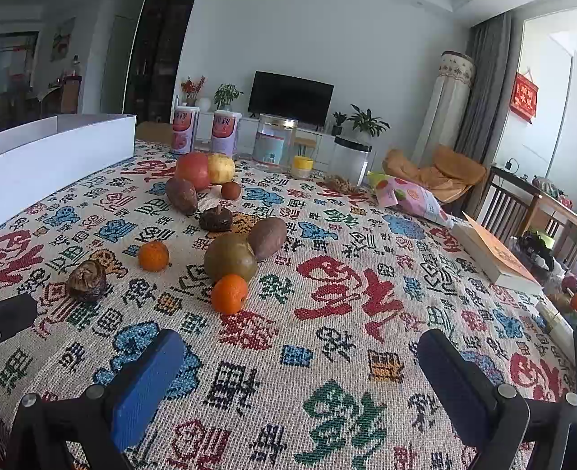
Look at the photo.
| pixel (x=373, y=443) ↔ pixel (x=258, y=255) distance (metres) | 0.20 |
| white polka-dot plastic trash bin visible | False |
| snack bag pixel | (x=410, y=197) |
| the book at (x=496, y=256) to pixel (x=248, y=263) depth separation (metres) | 0.14 |
| measured distance pixel (x=334, y=330) to the brown fruit at (x=87, y=281) (metres) | 0.21 |
| measured distance pixel (x=211, y=390) to pixel (x=501, y=215) (metres) | 2.31 |
